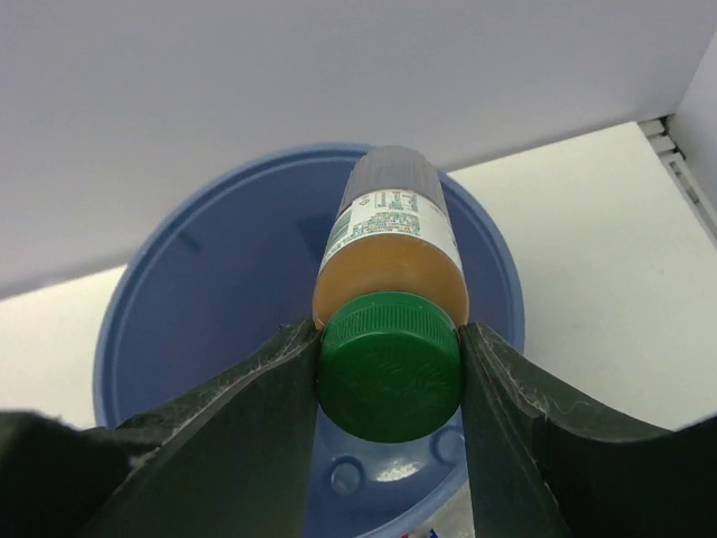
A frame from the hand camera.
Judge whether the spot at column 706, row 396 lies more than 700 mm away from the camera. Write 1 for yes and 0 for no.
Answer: 0
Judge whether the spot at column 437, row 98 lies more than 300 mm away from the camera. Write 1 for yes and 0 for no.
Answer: 1
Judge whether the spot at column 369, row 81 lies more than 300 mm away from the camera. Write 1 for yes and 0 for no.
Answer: 1
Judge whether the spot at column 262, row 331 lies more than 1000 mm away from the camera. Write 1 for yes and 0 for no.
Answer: 0
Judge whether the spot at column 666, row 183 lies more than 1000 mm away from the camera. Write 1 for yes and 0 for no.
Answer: 0
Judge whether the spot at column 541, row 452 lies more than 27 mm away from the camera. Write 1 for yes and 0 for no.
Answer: 1
